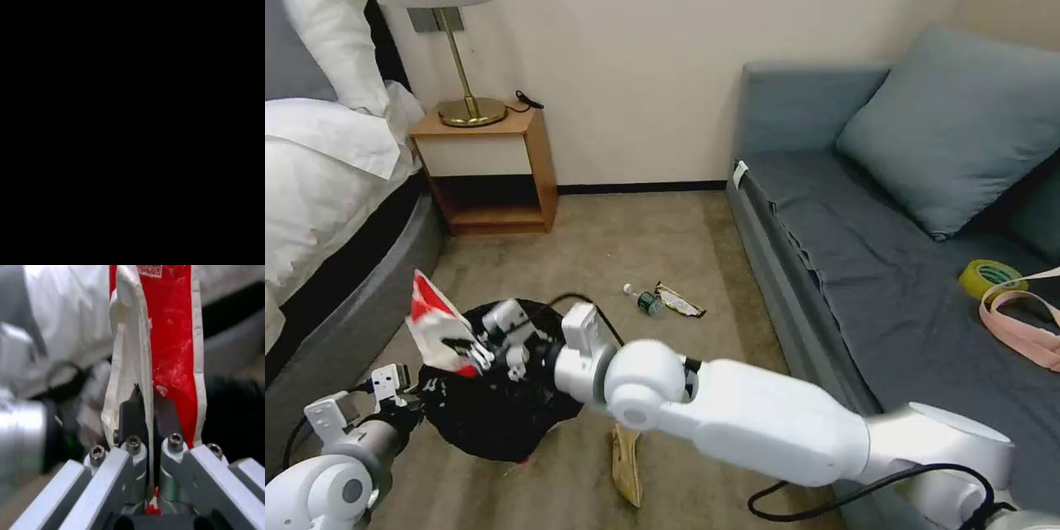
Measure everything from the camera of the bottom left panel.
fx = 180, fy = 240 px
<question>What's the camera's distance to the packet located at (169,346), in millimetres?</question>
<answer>160 mm</answer>
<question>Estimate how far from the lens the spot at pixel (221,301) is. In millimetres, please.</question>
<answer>822 mm</answer>
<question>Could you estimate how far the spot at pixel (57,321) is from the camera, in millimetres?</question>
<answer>520 mm</answer>
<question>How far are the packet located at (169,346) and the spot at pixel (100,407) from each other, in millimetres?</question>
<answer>110 mm</answer>
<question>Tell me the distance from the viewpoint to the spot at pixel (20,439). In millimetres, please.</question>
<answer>179 mm</answer>
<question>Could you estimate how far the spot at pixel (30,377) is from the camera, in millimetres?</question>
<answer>563 mm</answer>
